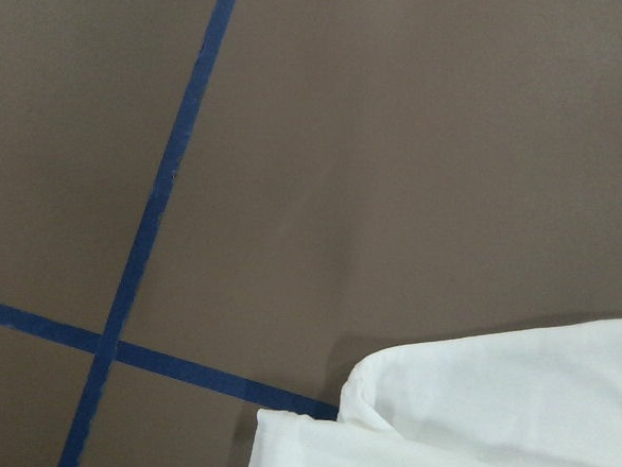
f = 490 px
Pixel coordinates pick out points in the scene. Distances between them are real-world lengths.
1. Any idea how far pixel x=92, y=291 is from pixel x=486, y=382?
19.9 centimeters
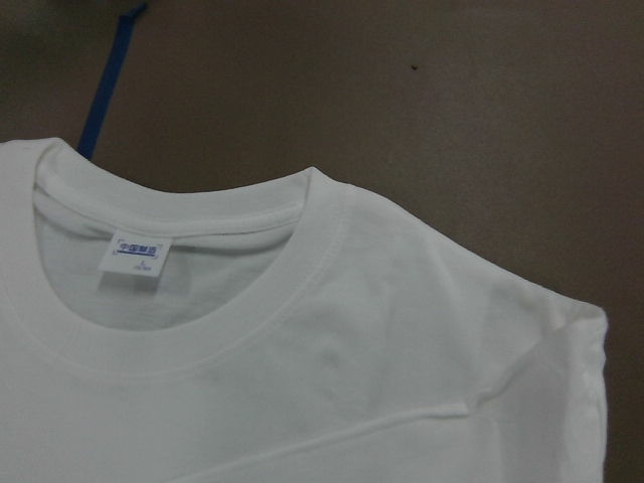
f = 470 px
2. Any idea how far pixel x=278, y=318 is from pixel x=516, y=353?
11.8 centimeters
